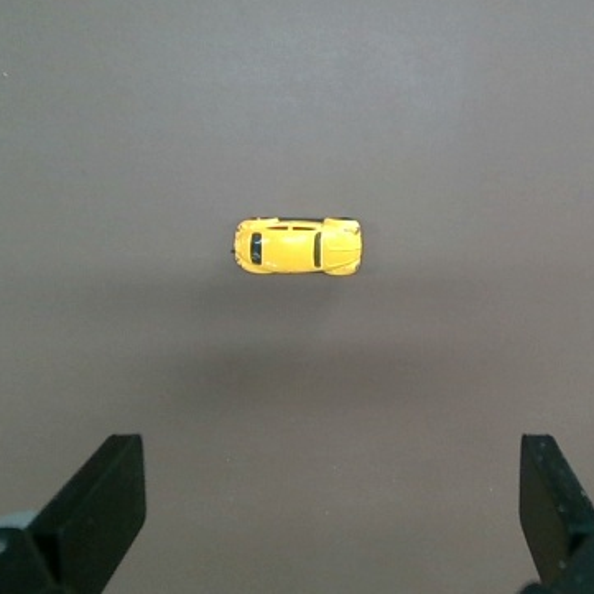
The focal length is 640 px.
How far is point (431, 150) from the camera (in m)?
0.56
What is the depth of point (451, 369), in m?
0.57
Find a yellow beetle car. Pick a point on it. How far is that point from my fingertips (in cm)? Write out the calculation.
Where the fingertips would meet: at (333, 447), depth ~ 16.4 cm
Yellow beetle car: at (267, 244), depth ~ 52.3 cm
Forward = object depth - fingertip depth = 52.3 - 16.4 = 35.9 cm
Right of the fingertips ~ -7.6 cm
Down from the fingertips ~ -3.1 cm
Total distance = sqrt(forward**2 + right**2 + down**2) = sqrt(35.9**2 + (-7.6)**2 + (-3.1)**2) = 36.8 cm
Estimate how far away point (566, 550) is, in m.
0.11
